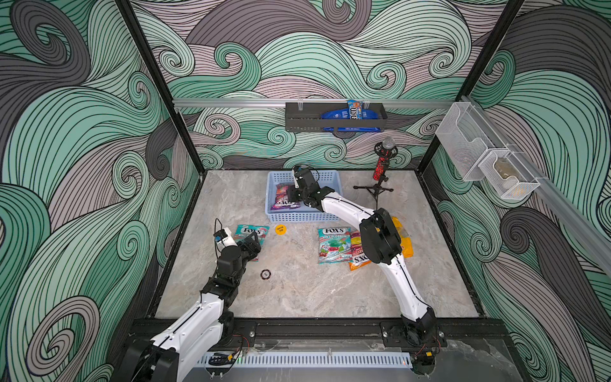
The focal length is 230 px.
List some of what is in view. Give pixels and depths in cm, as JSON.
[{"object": "small clear bin with contents", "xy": [502, 169], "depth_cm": 68.9}, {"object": "small black ring", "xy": [265, 274], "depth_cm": 87.5}, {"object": "small snack packet in shelf", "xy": [355, 107], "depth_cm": 92.8}, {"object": "white slotted cable duct", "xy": [206, 360], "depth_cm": 70.7}, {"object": "blue package in shelf", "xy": [340, 113], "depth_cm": 94.4}, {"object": "red microphone on tripod", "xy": [384, 150], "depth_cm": 97.7}]
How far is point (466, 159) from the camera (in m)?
0.824
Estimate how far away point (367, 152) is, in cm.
120.5
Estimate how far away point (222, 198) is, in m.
1.120
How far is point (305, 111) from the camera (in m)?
0.969
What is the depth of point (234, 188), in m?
1.162
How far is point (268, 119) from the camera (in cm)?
106.0
